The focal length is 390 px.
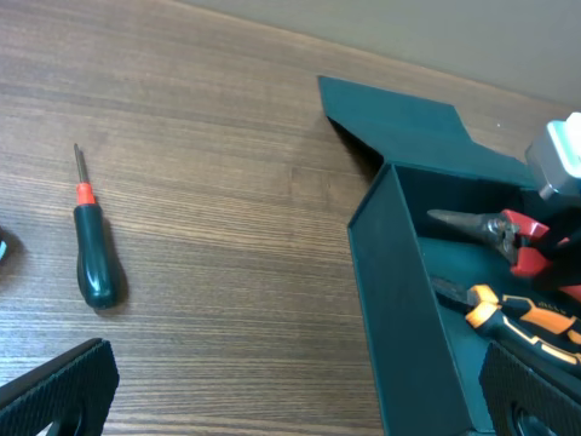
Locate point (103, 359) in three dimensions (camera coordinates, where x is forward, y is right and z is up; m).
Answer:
(0.091, -0.043, -0.032)

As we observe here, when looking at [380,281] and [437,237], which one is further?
[437,237]

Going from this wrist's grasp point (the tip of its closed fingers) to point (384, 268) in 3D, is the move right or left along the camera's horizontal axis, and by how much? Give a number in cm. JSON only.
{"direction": "right", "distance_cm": 6.2}

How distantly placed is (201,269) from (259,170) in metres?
0.12

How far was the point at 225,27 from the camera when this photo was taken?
0.51 m

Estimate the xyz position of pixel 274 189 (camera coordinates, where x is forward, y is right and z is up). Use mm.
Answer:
(345, -14, 25)

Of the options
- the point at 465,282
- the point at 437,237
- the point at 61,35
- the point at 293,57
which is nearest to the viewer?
the point at 465,282

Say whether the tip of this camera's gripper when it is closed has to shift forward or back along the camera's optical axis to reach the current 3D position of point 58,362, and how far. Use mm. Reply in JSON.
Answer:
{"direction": "back", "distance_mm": 17}

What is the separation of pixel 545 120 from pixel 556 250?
0.43 meters

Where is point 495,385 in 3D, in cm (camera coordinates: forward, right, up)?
(8.9, 4.7, -3.9)

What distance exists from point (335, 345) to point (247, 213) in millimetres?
124

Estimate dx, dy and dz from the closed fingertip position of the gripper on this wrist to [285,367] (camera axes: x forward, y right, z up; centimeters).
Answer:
(15.3, -0.5, -6.1)

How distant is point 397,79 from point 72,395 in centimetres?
55.2

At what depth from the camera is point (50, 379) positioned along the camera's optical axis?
73 mm

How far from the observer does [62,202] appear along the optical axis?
0.28m

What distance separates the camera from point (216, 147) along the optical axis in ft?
1.18

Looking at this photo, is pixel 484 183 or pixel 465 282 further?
pixel 465 282

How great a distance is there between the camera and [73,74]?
37.1 cm

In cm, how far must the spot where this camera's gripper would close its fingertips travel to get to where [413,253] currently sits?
15.9

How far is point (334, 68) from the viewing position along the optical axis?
0.51 meters

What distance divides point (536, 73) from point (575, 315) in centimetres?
45.7

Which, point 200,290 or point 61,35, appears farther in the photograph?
point 61,35

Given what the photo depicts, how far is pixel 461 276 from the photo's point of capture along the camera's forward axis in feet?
1.10

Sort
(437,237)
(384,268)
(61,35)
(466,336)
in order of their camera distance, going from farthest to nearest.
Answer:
1. (61,35)
2. (437,237)
3. (466,336)
4. (384,268)

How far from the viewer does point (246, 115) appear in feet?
1.31

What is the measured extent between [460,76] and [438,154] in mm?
342

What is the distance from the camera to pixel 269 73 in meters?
0.47
